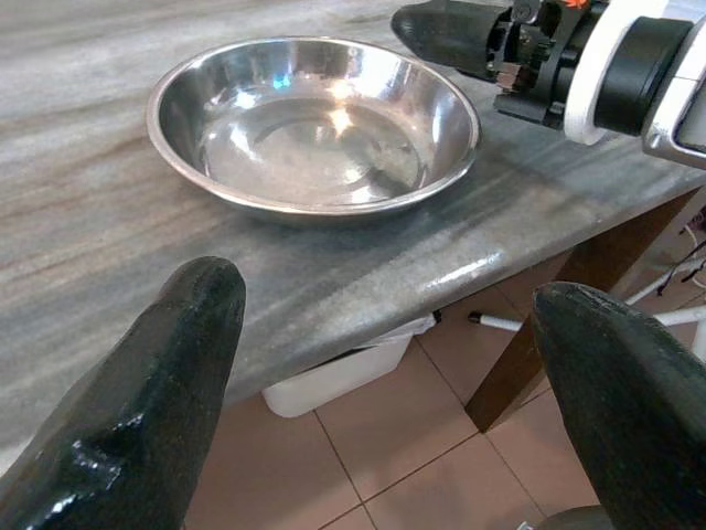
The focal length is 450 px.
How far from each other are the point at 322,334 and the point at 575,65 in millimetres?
154

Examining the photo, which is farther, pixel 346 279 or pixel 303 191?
pixel 303 191

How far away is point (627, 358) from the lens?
7.0cm

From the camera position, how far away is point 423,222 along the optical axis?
0.201 meters

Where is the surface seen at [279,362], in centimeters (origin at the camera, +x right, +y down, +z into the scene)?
(-2.6, 3.3, 15.3)

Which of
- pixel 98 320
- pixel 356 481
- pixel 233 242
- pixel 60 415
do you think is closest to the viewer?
pixel 60 415

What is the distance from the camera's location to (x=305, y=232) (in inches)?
7.54

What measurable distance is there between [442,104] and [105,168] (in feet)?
0.557

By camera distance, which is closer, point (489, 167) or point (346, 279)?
point (346, 279)

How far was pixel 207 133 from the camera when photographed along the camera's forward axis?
0.230 metres

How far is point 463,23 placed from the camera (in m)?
0.220

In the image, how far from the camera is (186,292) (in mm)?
80

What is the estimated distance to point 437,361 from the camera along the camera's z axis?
0.956m

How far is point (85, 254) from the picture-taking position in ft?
0.572

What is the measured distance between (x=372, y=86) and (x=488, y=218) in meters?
0.111

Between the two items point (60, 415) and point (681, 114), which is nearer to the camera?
point (60, 415)

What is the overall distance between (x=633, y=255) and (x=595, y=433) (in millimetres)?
474

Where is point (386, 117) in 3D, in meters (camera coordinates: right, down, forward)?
(0.017, -0.081, 0.249)

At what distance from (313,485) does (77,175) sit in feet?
2.391

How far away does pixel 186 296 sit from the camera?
0.259ft

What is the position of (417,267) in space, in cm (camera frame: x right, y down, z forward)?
(2.5, 0.1, 18.4)

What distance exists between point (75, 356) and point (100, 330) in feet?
0.036

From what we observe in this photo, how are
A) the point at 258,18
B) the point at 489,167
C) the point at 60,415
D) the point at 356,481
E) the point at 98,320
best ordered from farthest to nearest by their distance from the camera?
the point at 356,481
the point at 258,18
the point at 489,167
the point at 98,320
the point at 60,415
